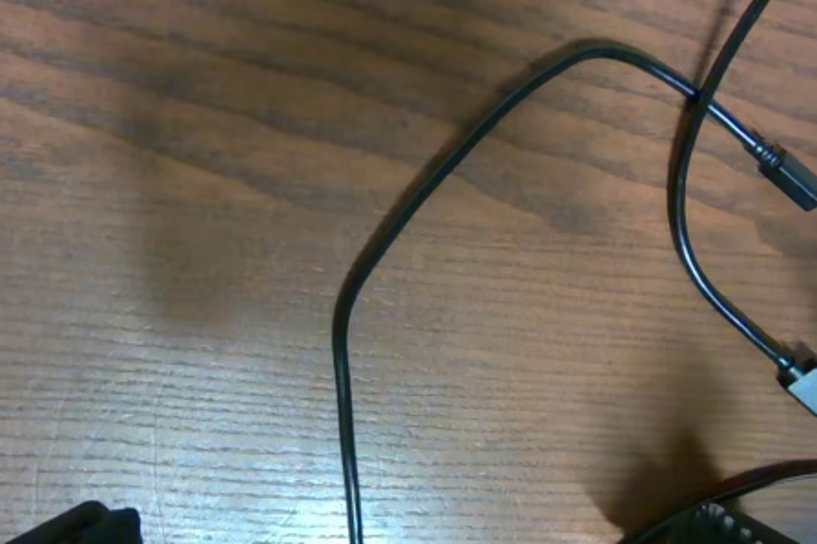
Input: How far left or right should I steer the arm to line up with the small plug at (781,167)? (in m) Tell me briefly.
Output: Around 0.129 m right.
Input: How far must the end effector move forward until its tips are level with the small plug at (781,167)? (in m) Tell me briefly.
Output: Approximately 0.135 m.
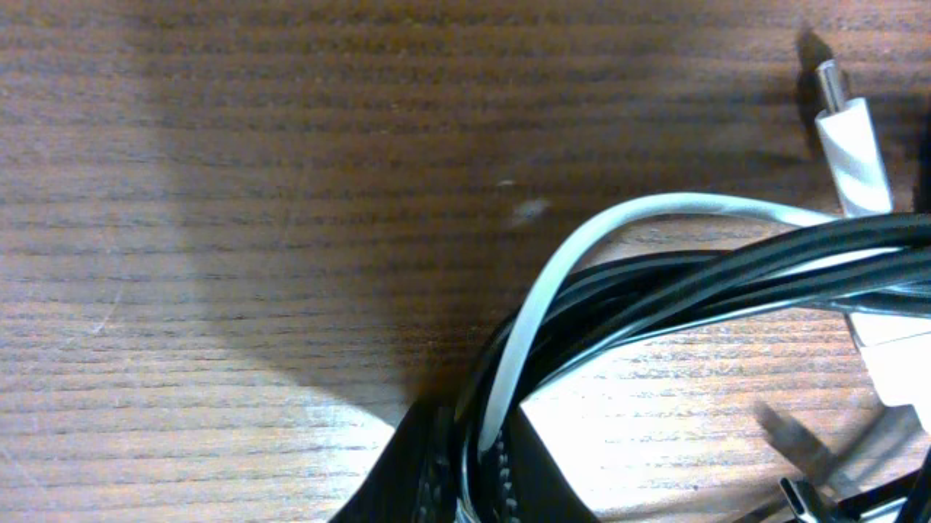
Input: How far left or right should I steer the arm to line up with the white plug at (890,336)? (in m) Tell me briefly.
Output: Around 0.082 m right.
